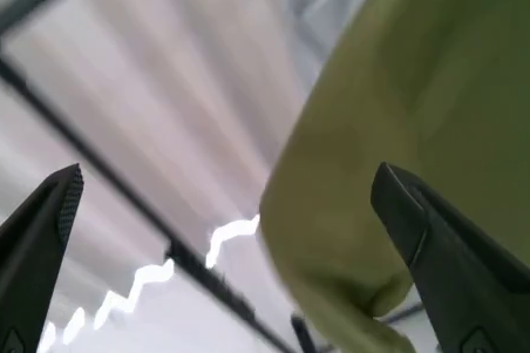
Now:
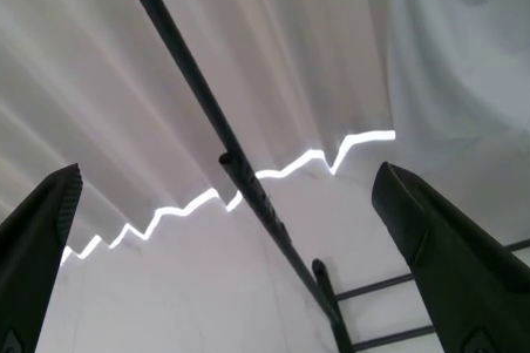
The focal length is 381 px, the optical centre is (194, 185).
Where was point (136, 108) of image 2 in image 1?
[102, 186]
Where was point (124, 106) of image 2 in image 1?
[90, 185]
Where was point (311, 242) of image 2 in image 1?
[288, 296]
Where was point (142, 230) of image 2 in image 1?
[125, 295]
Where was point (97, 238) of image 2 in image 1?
[80, 311]
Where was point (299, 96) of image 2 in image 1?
[257, 156]
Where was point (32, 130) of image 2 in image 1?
[2, 219]
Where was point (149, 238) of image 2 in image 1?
[132, 307]
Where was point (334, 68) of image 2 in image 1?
[285, 128]
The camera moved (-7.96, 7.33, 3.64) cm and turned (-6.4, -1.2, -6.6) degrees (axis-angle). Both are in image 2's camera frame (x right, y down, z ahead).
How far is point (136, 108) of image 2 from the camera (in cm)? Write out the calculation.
Same point in image 1: (102, 186)
Lens distortion: small
Without the rotation = (102, 186) rotated by (6.4, 1.2, 6.6) degrees = (113, 133)
Parallax in y = 133 − 108 = 25 px
Pixels from centre = 133 − 185 = -52 px
Depth = (focal length × move down − pixels from centre × move ahead) / parallax = (381 × 7.33 − (-52) × 3.64) / 25 = (2792.73 − (-189.28)) / 25 = 2982.01 / 25 = 119.3 cm
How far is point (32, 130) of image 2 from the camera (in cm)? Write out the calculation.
Same point in image 1: (2, 219)
Lens distortion: small
Without the rotation = (2, 219) rotated by (6.4, 1.2, 6.6) degrees = (12, 155)
Parallax in y = 155 − 130 = 25 px
Pixels from centre = 155 − 185 = -30 px
Depth = (focal length × move down − pixels from centre × move ahead) / parallax = (381 × 7.33 − (-30) × 3.64) / 25 = (2792.73 − (-109.2)) / 25 = 2901.93 / 25 = 116.1 cm
